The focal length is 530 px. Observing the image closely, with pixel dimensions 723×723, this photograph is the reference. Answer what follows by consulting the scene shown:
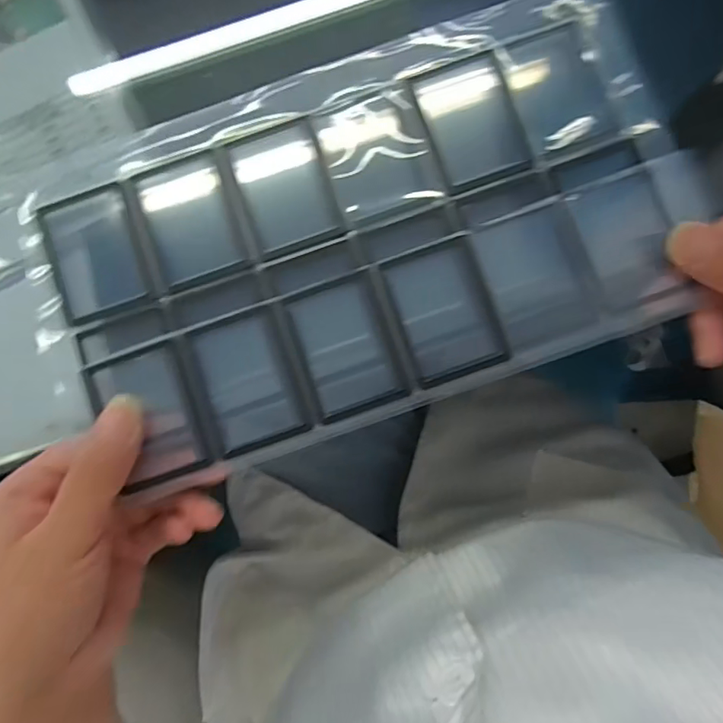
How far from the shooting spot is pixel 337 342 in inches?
9.53

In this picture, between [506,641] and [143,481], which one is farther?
[143,481]

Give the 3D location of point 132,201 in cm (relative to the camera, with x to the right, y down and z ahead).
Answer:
(-10.8, -7.6, 25.7)

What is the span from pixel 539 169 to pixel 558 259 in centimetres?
4.4

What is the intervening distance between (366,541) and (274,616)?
88 mm

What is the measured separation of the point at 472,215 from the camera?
245mm

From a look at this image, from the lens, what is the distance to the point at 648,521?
1.130 ft

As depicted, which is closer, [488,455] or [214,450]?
[214,450]

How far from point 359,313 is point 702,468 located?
2.943 feet

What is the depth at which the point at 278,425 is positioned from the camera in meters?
0.24

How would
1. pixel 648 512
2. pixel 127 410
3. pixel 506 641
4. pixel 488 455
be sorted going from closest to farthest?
pixel 506 641 < pixel 127 410 < pixel 648 512 < pixel 488 455

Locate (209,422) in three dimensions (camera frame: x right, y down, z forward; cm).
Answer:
(-6.8, 2.7, 24.1)

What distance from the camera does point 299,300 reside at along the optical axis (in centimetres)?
24.5

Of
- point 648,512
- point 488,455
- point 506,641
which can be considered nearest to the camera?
point 506,641

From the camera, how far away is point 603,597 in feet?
0.69

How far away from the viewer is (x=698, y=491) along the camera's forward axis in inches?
35.70

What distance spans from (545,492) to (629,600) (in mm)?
182

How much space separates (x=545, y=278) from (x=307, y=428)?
0.13m

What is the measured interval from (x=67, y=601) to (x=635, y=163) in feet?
1.01

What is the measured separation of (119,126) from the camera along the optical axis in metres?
0.27

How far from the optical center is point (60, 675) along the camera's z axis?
219 mm

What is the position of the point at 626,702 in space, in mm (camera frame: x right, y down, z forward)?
(91, 117, 181)

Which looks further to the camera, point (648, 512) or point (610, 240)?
point (648, 512)
